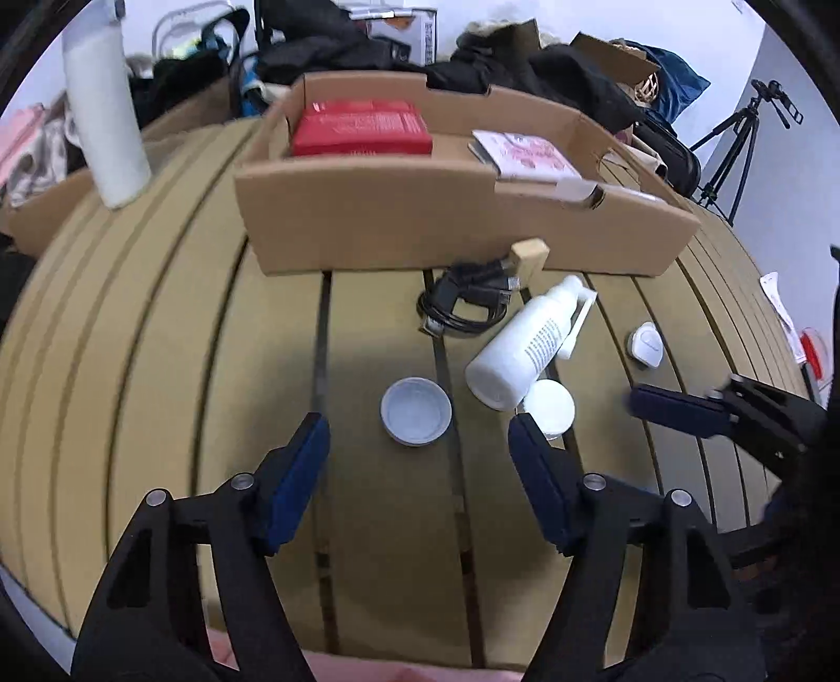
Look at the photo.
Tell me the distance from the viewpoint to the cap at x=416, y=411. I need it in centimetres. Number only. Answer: 13.5
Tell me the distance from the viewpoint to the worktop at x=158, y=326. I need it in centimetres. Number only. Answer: 14.5
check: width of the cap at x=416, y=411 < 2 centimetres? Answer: nope
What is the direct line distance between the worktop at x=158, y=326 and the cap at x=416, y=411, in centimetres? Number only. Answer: 15.6
